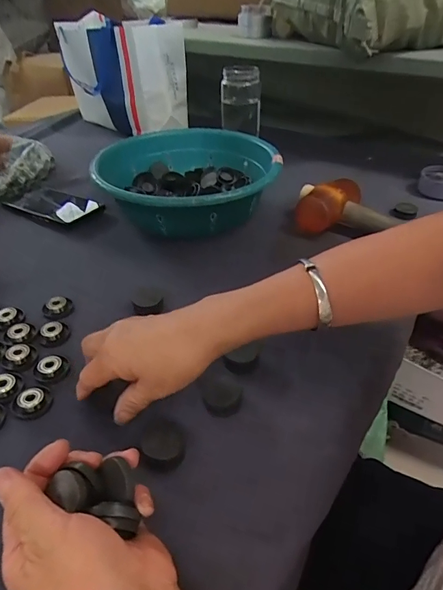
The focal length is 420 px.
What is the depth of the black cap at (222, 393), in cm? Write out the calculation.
Edges: (222, 375), (222, 416)
Physical size ≈ 3.6 cm
Apparent size = 416 - 375 = 41 px
Distance from the camera = focal length · physical size / apparent size = 420 · 3.6 / 41 = 36.9 cm
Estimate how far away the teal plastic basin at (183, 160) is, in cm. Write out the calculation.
Edges: (90, 177), (283, 163)
Physical size ≈ 28.6 cm
Apparent size = √((283 - 90)² + (177 - 163)²) = 194 px
Distance from the camera = focal length · physical size / apparent size = 420 · 28.6 / 194 = 61.9 cm
